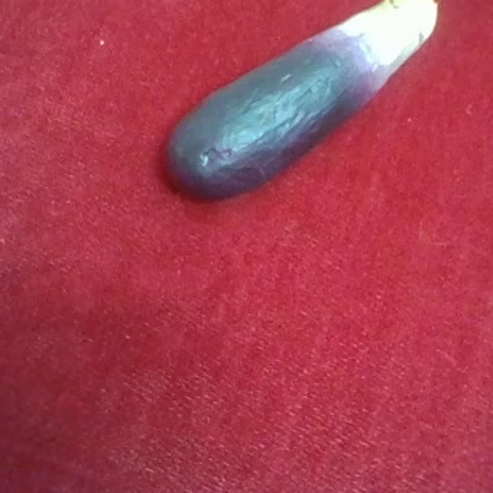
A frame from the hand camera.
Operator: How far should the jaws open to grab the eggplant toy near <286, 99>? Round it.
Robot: That'd be about 4 cm.
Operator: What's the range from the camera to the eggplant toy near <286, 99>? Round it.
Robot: Its depth is about 37 cm.
